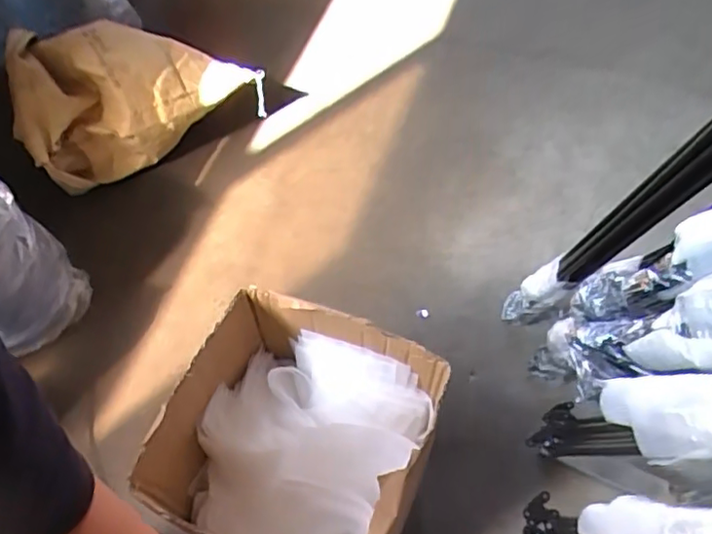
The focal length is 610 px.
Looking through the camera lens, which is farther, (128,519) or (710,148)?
(710,148)

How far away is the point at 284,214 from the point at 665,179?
3.076ft

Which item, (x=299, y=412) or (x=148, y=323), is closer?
(x=299, y=412)

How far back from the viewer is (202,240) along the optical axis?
1.510m

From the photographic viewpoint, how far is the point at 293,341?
86.7cm

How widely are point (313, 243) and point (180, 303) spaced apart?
0.339 m

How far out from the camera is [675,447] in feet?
1.583

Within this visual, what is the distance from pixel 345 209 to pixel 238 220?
268 millimetres

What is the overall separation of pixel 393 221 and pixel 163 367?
65.0cm

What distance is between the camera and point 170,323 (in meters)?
1.413

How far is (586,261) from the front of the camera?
965 millimetres

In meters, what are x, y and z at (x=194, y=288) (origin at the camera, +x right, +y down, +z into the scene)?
(-0.375, 0.052, 1.399)

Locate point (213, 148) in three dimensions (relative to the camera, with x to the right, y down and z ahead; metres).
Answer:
(-0.345, -0.284, 1.484)

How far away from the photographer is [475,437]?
129.1 centimetres

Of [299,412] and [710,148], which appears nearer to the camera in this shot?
[710,148]

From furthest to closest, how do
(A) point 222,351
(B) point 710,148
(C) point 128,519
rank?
1. (A) point 222,351
2. (B) point 710,148
3. (C) point 128,519

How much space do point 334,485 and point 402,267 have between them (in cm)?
71.2

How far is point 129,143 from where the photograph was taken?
4.834 feet

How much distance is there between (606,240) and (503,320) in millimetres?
476

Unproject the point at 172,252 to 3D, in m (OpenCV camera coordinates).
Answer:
(-0.456, -0.034, 1.504)

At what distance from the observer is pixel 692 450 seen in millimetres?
473

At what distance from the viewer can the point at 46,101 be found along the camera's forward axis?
4.293 ft

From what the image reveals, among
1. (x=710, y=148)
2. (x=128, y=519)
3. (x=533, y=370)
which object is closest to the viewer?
(x=128, y=519)
